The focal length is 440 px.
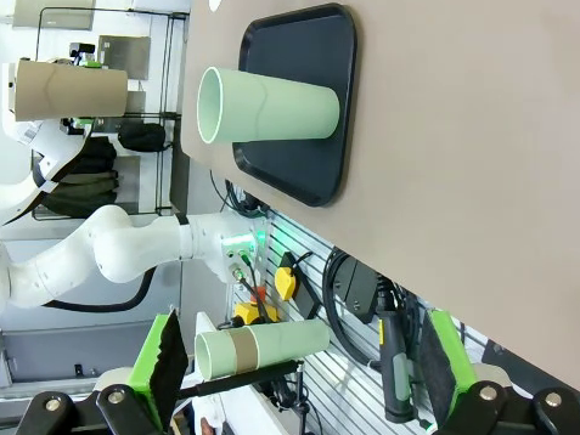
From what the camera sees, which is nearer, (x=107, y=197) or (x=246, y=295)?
(x=246, y=295)

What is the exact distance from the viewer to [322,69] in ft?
1.815

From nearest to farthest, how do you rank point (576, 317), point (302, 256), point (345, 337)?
point (576, 317) → point (345, 337) → point (302, 256)

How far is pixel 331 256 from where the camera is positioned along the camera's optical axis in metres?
0.784

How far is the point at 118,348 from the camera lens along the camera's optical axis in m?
4.777

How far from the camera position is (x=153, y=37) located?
13.096 feet

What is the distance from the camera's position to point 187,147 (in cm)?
110.8

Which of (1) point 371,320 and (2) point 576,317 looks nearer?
(2) point 576,317

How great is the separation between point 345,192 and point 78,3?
13.623 ft

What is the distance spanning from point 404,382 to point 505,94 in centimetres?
44.4

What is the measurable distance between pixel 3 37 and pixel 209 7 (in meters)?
3.634

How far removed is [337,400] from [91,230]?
2.167 ft

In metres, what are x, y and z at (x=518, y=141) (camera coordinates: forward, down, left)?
(0.321, -0.061, -0.186)

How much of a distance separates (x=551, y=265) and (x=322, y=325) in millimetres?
590

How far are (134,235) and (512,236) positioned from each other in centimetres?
82.3

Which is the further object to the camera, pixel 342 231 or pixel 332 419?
pixel 332 419

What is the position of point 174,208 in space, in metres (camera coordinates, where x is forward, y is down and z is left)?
(4.645, -0.094, 1.249)

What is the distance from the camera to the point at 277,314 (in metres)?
1.007

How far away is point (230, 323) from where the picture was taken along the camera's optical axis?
1040 mm

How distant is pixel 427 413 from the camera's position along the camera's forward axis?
596 millimetres

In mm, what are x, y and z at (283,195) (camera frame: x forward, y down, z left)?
(666, -34, 9)

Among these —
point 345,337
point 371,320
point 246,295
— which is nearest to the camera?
point 371,320

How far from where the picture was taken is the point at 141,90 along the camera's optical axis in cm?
413.5
